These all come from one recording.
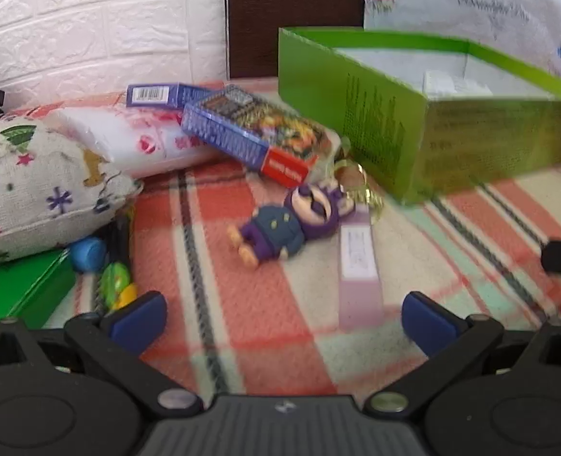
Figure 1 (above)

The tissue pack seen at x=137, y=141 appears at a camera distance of seven inches.
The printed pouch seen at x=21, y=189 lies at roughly five inches from the camera.
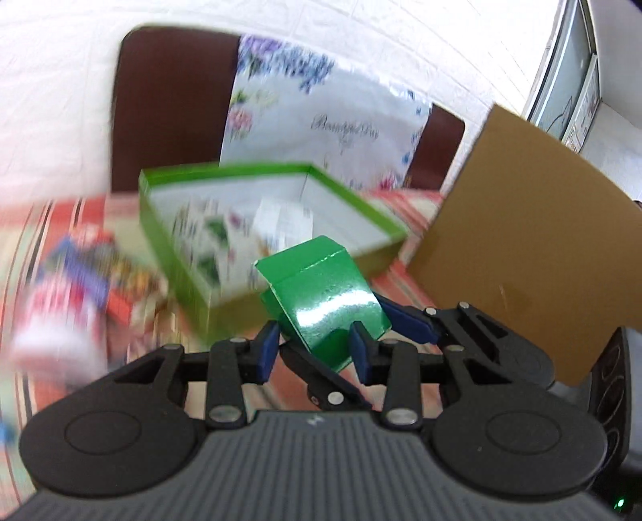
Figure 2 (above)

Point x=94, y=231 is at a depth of eleven inches.
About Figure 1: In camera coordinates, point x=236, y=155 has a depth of eight inches.
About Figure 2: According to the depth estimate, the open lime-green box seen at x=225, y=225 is twelve inches from the camera.
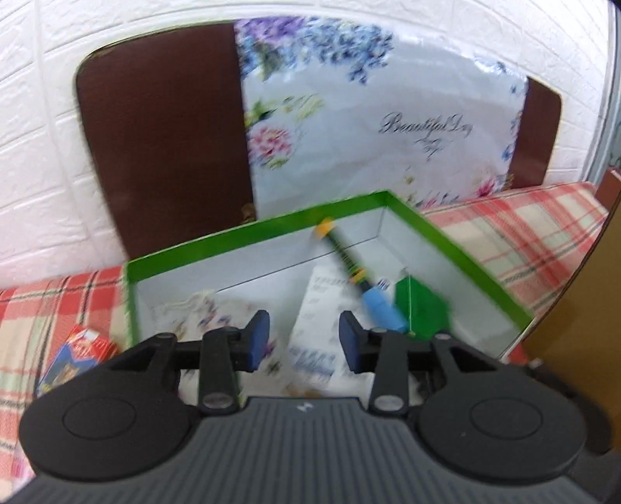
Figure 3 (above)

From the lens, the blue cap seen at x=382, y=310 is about eight inches away.
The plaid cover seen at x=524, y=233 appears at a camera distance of fourteen inches.
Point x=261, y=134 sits eleven inches from the camera.
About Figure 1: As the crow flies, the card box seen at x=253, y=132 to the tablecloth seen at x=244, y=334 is five inches.
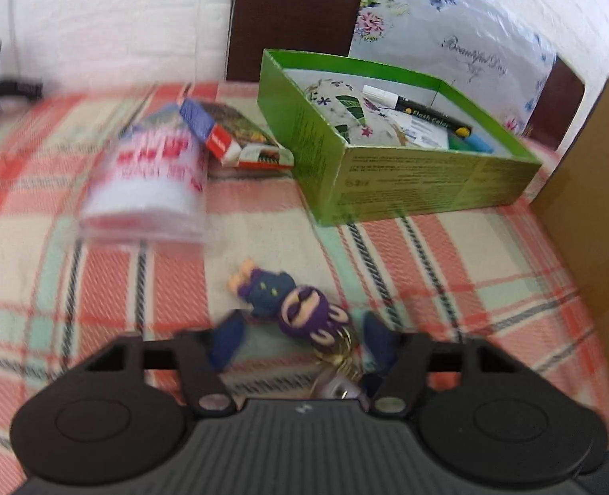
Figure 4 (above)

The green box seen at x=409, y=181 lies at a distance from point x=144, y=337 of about eight inches.
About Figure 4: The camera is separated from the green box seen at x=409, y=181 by eight inches.
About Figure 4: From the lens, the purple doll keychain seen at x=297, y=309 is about five inches away.
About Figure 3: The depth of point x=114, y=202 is eleven inches.
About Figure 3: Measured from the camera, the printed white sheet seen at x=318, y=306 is nine inches away.
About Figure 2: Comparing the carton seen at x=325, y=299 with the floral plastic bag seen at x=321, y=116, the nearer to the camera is the carton.
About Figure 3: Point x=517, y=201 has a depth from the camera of seventeen inches.
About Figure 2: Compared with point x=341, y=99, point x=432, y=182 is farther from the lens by thirteen inches.
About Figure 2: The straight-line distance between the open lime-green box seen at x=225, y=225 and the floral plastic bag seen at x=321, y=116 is twelve inches.
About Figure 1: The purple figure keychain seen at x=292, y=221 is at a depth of seven inches.
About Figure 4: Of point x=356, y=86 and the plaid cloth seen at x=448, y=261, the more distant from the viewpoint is point x=356, y=86.
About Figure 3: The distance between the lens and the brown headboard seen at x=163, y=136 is ten inches.
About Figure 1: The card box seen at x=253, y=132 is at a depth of eight inches.
